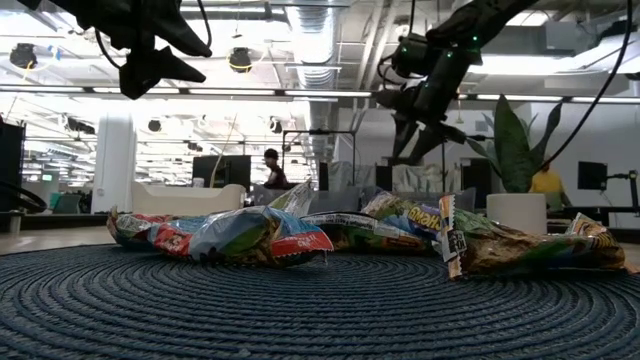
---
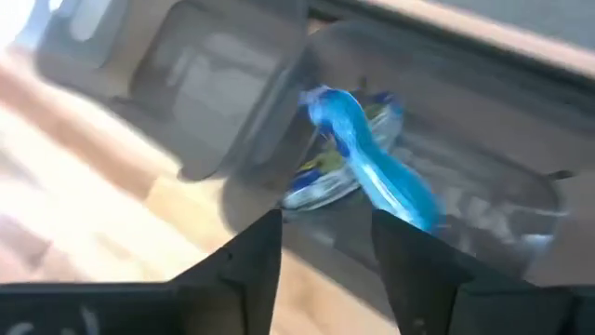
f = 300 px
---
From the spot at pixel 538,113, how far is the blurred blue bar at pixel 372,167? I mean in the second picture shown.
That's roughly 5.0 in.
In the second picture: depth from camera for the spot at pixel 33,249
Looks like 12.9 in.
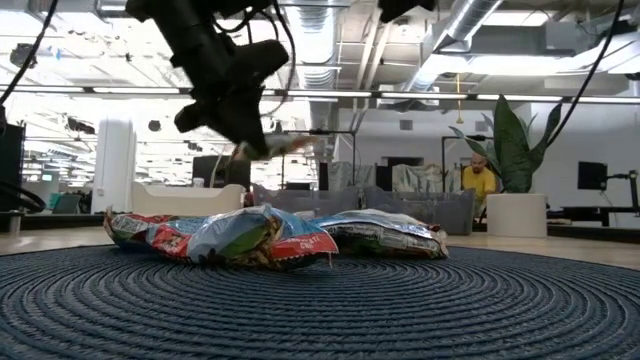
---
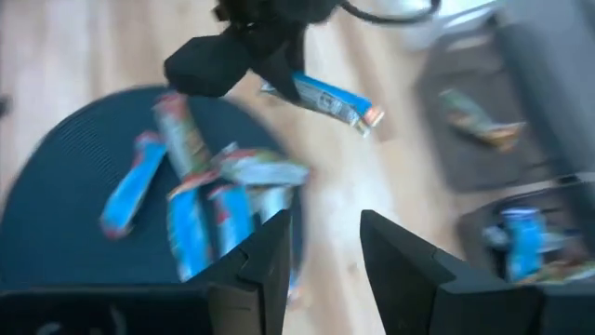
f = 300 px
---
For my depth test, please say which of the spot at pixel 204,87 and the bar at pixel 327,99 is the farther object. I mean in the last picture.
I think the bar at pixel 327,99.
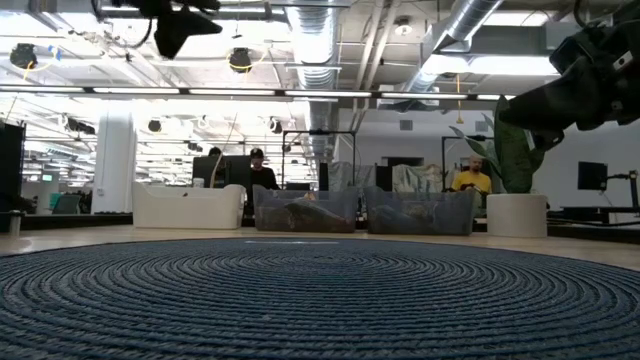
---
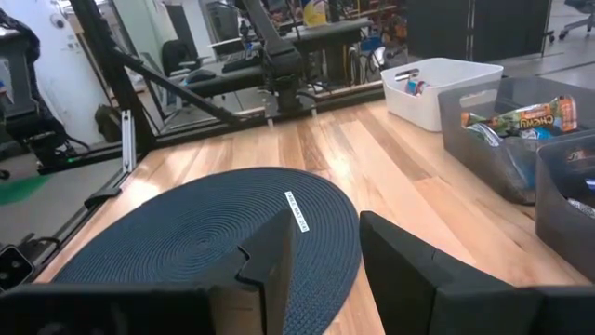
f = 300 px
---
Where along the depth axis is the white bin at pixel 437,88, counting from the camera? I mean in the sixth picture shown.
18.6 in or so.
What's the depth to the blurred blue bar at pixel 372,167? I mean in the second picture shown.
The blurred blue bar at pixel 372,167 sits about 7.4 in away.
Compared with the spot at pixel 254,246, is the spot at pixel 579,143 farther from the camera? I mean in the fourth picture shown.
Yes.
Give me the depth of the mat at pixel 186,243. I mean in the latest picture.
Maybe 14.8 in.
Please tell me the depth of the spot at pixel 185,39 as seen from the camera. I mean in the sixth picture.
Depth: 170.7 in.
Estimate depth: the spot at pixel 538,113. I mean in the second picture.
It's roughly 8.1 in from the lens.
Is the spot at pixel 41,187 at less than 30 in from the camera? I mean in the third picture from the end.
Yes.
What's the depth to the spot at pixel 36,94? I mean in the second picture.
Somewhere near 13.9 in.
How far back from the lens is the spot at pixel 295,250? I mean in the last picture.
12.9 in or so.
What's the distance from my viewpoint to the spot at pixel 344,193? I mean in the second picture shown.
8.7 in from the camera.
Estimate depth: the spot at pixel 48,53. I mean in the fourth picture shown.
I'd estimate 17.2 in.
